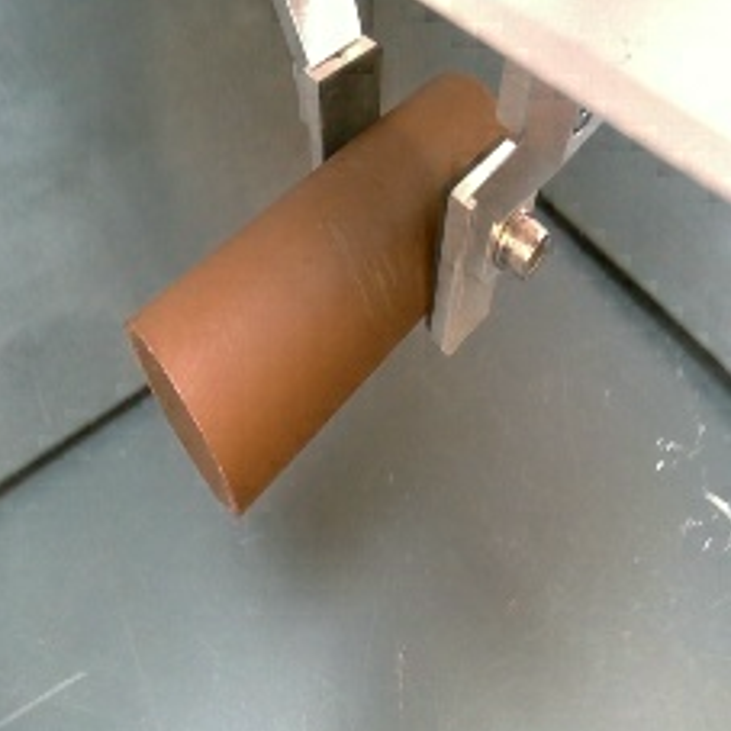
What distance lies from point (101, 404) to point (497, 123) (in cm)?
17.9

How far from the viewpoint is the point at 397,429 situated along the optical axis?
22.0 centimetres

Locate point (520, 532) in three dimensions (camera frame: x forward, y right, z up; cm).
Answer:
(19.8, 6.1, -4.9)

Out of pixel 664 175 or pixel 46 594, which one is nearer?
pixel 46 594

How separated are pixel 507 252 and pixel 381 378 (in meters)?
0.116

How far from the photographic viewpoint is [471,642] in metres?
0.180

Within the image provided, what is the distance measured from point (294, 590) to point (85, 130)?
0.527 ft

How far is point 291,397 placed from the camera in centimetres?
11.6

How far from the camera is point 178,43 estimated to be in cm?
21.3

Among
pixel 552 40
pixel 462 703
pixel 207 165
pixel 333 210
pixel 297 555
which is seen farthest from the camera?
pixel 207 165

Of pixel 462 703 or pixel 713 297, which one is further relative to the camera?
pixel 713 297

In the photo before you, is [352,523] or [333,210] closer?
[333,210]

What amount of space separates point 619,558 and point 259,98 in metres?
0.211

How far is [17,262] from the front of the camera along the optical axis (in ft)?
0.643

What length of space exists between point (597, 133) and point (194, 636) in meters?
0.257

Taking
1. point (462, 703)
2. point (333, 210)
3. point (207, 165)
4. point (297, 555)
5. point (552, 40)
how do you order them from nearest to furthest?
1. point (552, 40)
2. point (333, 210)
3. point (462, 703)
4. point (297, 555)
5. point (207, 165)

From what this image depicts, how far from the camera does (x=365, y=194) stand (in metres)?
0.129

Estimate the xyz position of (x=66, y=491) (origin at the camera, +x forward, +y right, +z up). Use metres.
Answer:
(0.207, -0.124, -0.039)

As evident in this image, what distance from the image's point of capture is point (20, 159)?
7.61 inches

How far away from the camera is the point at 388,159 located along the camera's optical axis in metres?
0.134

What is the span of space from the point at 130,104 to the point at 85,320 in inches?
2.76

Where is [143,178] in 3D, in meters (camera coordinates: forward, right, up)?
(0.212, -0.094, 0.060)

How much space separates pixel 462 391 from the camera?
0.750 ft
